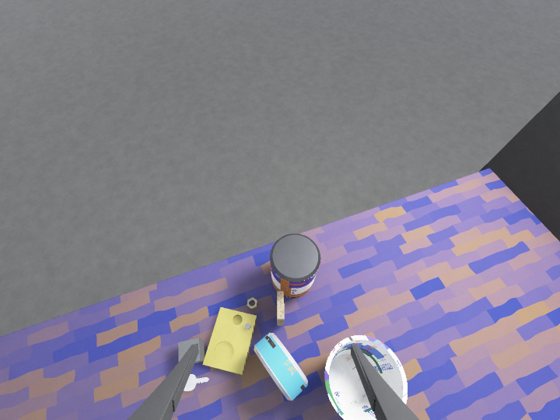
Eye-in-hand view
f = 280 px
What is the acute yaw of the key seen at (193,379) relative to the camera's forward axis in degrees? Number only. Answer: 83
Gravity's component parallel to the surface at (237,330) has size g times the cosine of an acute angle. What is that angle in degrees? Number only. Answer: 90
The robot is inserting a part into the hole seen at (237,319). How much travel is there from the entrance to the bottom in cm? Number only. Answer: 0.9
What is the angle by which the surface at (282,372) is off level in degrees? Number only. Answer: 12
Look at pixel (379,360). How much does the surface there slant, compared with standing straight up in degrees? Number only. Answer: 8
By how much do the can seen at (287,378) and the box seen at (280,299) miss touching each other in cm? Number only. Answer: 1.6
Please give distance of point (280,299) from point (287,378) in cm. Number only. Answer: 9.9
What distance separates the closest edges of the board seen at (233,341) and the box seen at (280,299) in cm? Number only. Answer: 3.3
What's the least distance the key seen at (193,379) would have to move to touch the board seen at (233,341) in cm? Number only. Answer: 1.4
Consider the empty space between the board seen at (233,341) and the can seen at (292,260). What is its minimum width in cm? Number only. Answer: 5.2
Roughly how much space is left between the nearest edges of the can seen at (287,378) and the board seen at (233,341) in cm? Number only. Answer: 1.9
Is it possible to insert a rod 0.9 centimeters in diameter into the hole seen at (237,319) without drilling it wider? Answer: yes
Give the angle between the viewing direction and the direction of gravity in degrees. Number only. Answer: 30
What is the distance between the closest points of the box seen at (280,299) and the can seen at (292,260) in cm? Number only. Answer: 0.7
